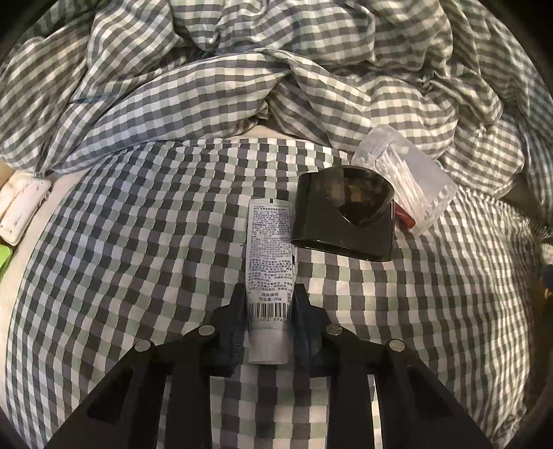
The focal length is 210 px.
Q: the camera and pixel (195, 268) less than 300 millimeters apart? (Y/N)
A: Y.
Q: Check the photo: how much farther is pixel (232, 146) than pixel (92, 305)? (Unit: mm)
A: 93 millimeters.
Q: what depth is pixel (368, 125) at
(Unit: mm)
A: 170 millimeters.
Q: What is the true 3D distance from pixel (195, 268) to pixel (251, 145)? (Unit: mm)
A: 130 millimeters.
Q: depth of pixel (123, 216)
(Unit: mm)
A: 145 millimeters.
Q: Pixel (251, 145) is less than 440 millimeters from camera, true? (Y/N)
A: Y.
Q: For this image, determine the depth of pixel (315, 344). (Unit: mm)
A: 73 millimeters.
Q: What distance separates pixel (123, 216) from pixel (232, 146)? (Unit: mm)
A: 121 millimeters.
